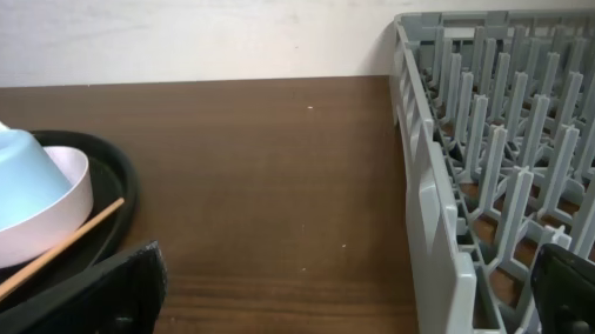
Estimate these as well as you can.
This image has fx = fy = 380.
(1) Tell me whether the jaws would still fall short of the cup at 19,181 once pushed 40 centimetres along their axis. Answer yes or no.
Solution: No.
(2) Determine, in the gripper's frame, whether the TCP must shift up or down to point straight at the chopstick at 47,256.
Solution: It's down in the gripper's frame.
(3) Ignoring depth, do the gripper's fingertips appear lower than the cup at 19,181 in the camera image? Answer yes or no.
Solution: Yes.
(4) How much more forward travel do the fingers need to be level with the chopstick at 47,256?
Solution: About 156 millimetres.
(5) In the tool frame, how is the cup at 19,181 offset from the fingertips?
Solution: It's 263 millimetres to the left, 100 millimetres down and 183 millimetres forward.
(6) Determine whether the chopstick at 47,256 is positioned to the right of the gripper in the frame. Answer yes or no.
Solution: No.
